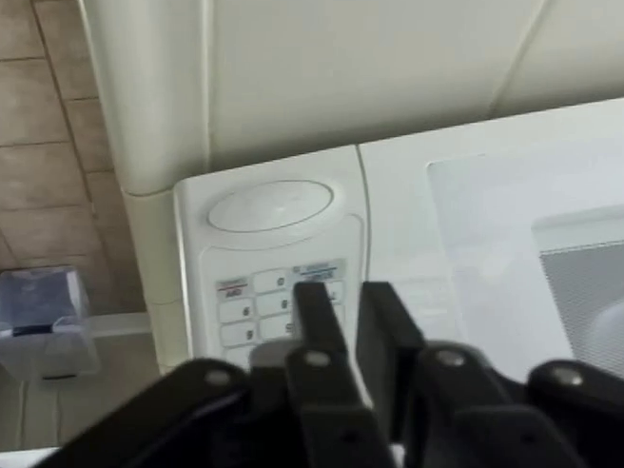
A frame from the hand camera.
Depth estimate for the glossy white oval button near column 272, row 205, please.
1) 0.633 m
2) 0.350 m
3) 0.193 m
2)
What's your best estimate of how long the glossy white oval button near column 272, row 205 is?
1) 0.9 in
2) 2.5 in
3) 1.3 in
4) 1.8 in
2)
